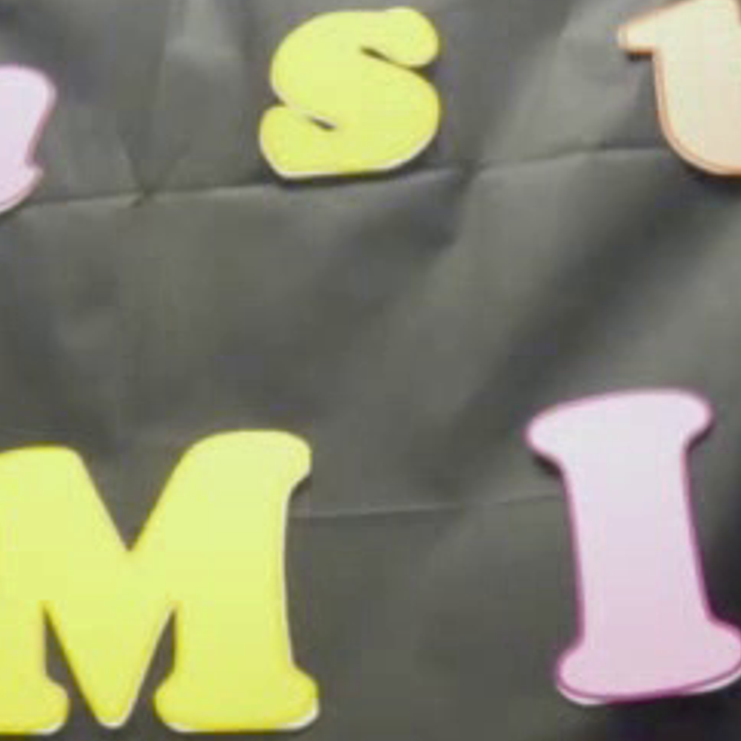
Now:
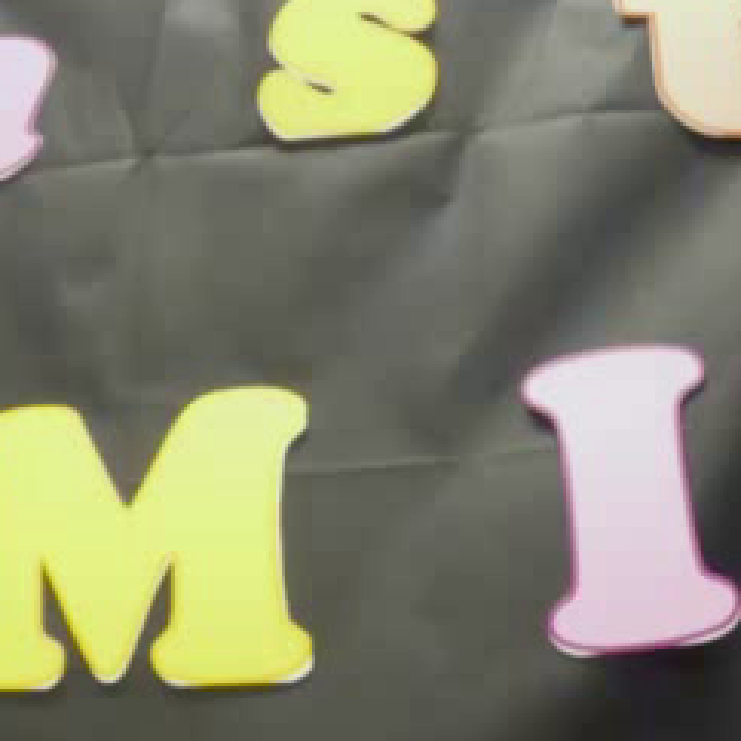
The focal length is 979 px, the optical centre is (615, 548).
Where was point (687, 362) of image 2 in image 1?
[693, 407]
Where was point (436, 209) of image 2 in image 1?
[440, 249]
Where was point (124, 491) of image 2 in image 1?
[126, 534]
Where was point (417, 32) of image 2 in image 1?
[420, 67]
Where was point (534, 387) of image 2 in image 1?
[539, 432]
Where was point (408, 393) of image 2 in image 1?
[413, 437]
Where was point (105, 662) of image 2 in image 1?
[109, 707]
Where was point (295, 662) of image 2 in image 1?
[300, 709]
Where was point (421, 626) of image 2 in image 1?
[426, 672]
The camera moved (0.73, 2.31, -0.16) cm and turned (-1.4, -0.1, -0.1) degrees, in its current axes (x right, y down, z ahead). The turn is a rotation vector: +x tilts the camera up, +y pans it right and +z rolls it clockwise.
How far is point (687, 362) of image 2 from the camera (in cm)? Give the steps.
In image 1: (693, 407)
Lens distortion: too large to triangulate
Estimated depth ≈ 83.2 cm
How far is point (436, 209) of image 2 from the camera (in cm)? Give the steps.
In image 1: (440, 249)
Lens distortion: too large to triangulate
Estimated depth ≈ 86.2 cm
